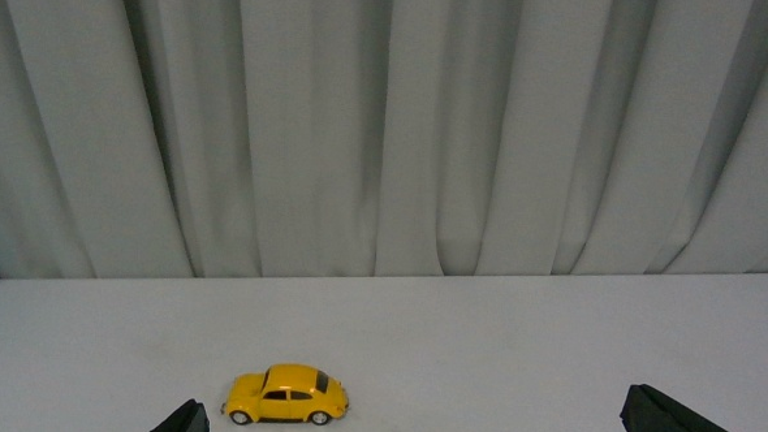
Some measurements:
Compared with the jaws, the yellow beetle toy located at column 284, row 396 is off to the left.
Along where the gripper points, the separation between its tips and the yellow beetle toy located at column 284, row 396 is 9.3 inches.
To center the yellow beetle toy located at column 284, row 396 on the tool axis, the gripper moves 2.4 inches to the left and 8.3 inches down.
